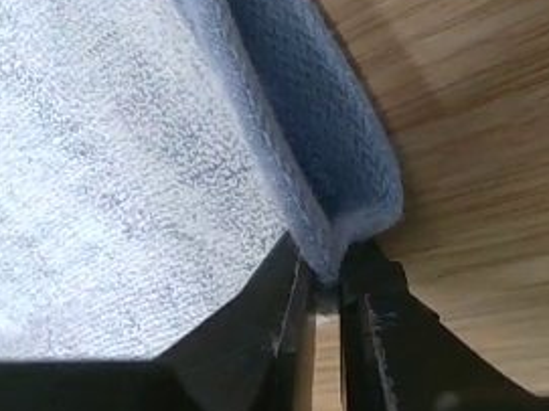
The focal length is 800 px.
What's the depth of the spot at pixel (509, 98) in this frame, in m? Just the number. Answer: 0.118
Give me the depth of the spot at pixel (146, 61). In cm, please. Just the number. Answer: 15.6
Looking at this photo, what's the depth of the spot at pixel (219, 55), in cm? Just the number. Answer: 14.2
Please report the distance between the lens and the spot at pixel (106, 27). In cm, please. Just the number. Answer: 15.8
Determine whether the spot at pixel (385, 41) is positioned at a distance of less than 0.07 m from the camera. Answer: No
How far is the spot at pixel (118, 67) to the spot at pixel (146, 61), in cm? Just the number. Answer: 0.8
